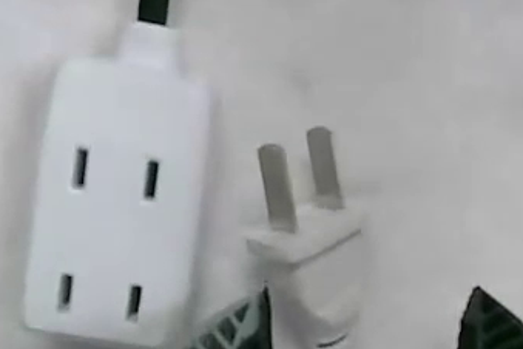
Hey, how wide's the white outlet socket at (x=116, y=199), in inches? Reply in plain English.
The white outlet socket at (x=116, y=199) is roughly 1.3 in across.
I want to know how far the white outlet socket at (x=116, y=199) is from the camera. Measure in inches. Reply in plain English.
Measured from the camera, the white outlet socket at (x=116, y=199) is 5.3 in away.
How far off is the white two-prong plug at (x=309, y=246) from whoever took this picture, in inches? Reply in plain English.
From where the picture was taken, the white two-prong plug at (x=309, y=246) is about 5.4 in away.
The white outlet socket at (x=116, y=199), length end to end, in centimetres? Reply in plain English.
In real life, the white outlet socket at (x=116, y=199) is about 6.3 cm long.
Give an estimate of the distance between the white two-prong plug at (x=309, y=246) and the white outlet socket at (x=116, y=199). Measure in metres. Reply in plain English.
As the crow flies, the white two-prong plug at (x=309, y=246) to the white outlet socket at (x=116, y=199) is 0.039 m.
